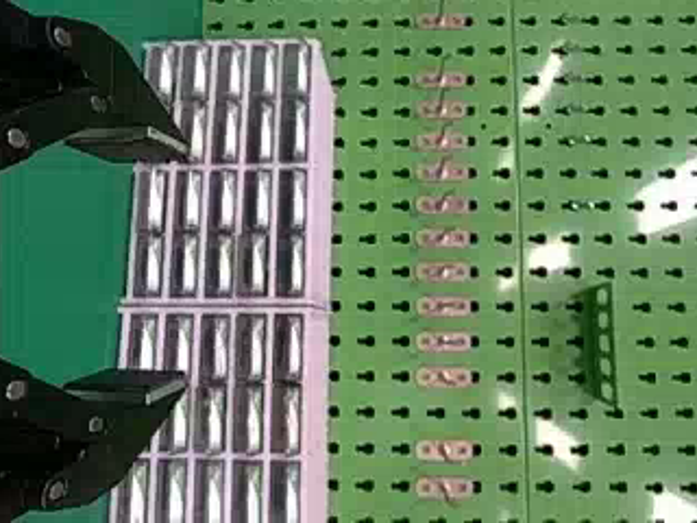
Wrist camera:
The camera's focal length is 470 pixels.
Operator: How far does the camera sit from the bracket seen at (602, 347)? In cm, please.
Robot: Roughly 62.8 centimeters.
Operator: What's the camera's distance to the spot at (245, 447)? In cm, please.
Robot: The depth is 52.5 centimeters.
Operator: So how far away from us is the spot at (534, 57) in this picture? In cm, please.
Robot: Looks like 70.6 centimeters.
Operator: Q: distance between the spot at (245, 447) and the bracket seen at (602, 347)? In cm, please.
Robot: I'd say 48.6 centimeters.
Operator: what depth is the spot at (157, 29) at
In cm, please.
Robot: 64.6 centimeters or so.
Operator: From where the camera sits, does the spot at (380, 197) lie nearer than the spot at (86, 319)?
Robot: No
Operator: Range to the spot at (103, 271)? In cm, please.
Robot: Roughly 53.4 centimeters.
